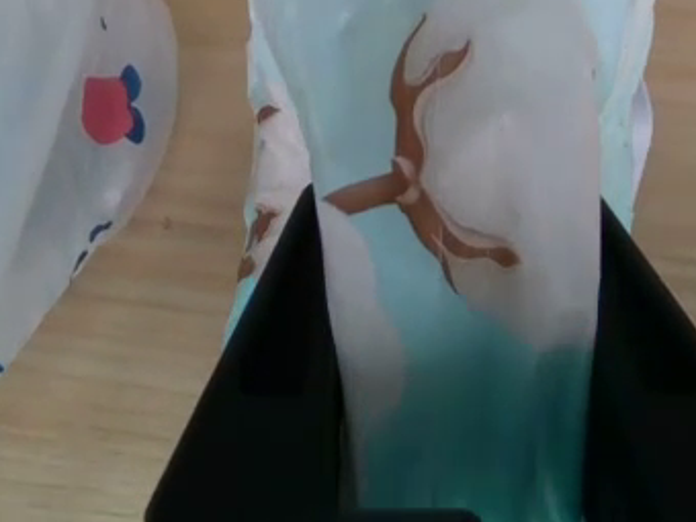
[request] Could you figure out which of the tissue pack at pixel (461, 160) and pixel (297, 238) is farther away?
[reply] Pixel (297, 238)
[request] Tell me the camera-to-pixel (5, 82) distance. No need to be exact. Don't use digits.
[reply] Eighteen centimetres
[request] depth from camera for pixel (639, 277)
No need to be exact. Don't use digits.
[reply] Nine centimetres
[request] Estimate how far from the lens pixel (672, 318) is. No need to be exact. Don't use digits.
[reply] Eight centimetres
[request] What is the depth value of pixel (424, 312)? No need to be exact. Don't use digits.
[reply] Eight centimetres
